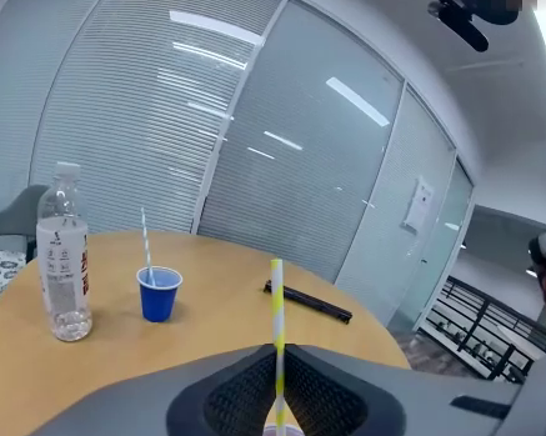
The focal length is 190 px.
Query: Does the camera see the spot at pixel (131, 321) from a shorter distance than the spot at pixel (200, 265)?
Result: Yes.
Query: Camera-to-spot at pixel (299, 101) range?
Result: 42 in.
Query: Can you tell me whether the spot at pixel (441, 149) or the spot at pixel (138, 349) is closer to the camera?
Result: The spot at pixel (138, 349).
Query: Camera distance of the spot at pixel (276, 242)?
Result: 46 in.
Query: Tell me how far into the scene the spot at pixel (382, 181) sits, measured from the camera.
Result: 53 in.
